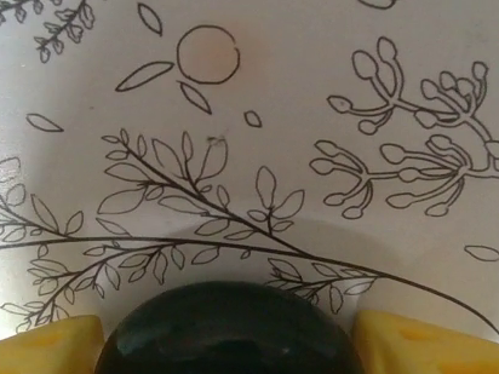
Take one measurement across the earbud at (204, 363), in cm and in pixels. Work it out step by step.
Real size ≈ 4.5 cm
Edge pixels: (97, 363), (359, 363)
Size in pixels = 359 − 97 = 262 px
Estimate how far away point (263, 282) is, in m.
0.09
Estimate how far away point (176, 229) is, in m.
0.08
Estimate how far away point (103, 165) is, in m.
0.08
